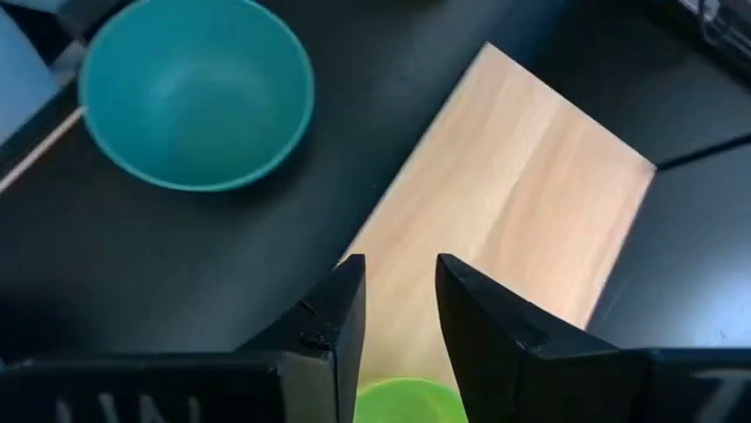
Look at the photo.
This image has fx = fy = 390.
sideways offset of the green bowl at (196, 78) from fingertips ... Left by 6.1 inches.
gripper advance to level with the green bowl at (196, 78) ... 9.4 inches.
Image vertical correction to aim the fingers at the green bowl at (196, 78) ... Up.
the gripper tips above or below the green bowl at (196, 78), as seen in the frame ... Below.
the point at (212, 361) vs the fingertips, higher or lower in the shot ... Lower.
